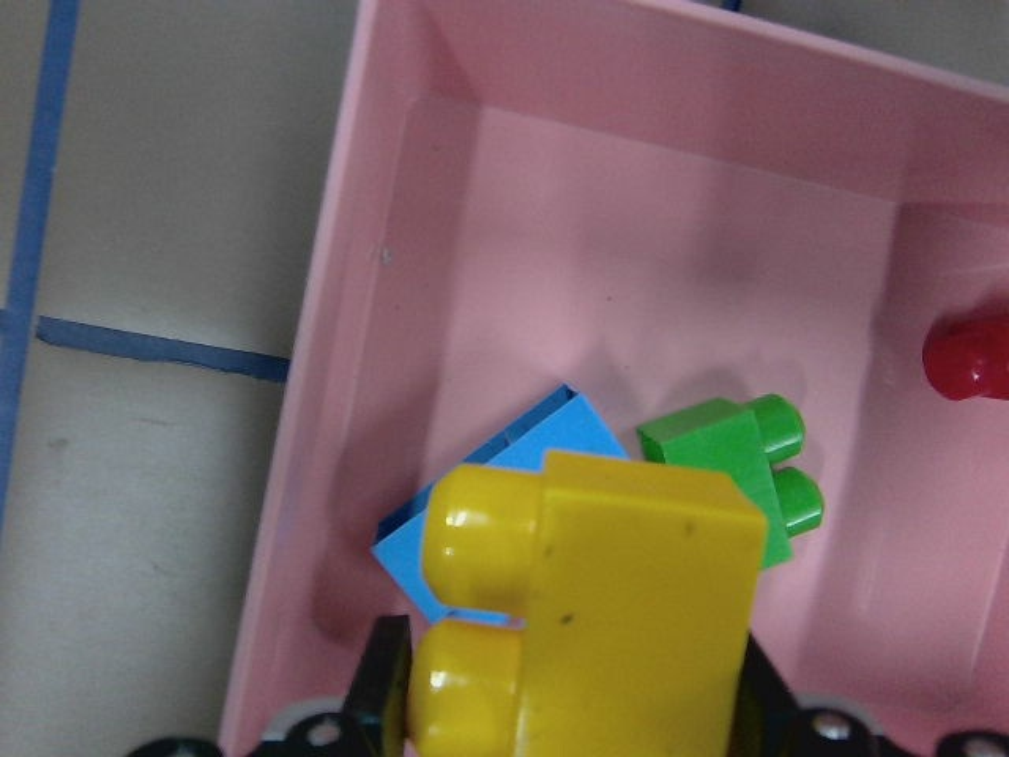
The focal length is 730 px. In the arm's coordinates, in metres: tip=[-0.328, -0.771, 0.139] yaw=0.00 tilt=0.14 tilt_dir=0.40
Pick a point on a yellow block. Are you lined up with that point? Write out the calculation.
Yellow block: at (593, 606)
Going straight down, the gripper lands at: (565, 643)
Gap right in the picture: about -0.002 m
Gap up in the picture: about 0.023 m
Picture right, in the arm's axes = (cos(yaw), sin(yaw)) = (cos(0.00), sin(0.00)) = (1.000, 0.000)
Picture up, in the arm's axes = (-sin(yaw), cos(yaw)) = (0.000, 1.000)
Move = gap right * picture right + gap up * picture up = -0.002 * (1.000, 0.000) + 0.023 * (0.000, 1.000) = (-0.002, 0.023) m
Goal = tip + move = (-0.328, -0.771) + (-0.002, 0.023) = (-0.330, -0.748) m
Distance to move = sqrt((-0.002)^2 + 0.023^2) = 0.023 m
Lined up (within 0.02 m)? 0.023 >= 0.02, so no
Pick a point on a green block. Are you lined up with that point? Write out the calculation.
Green block: at (741, 458)
Going straight down, the gripper lands at: (565, 643)
Gap right in the picture: about 0.088 m
Gap up in the picture: about 0.021 m
Picture right, in the arm's axes = (cos(yaw), sin(yaw)) = (cos(0.00), sin(0.00)) = (1.000, 0.000)
Picture up, in the arm's axes = (-sin(yaw), cos(yaw)) = (0.000, 1.000)
Move = gap right * picture right + gap up * picture up = 0.088 * (1.000, 0.000) + 0.021 * (0.000, 1.000) = (0.088, 0.021) m
Goal = tip + move = (-0.328, -0.771) + (0.088, 0.021) = (-0.240, -0.750) m
Distance to move = sqrt(0.088^2 + 0.021^2) = 0.090 m
Lined up (within 0.02 m)? 0.090 >= 0.02, so no
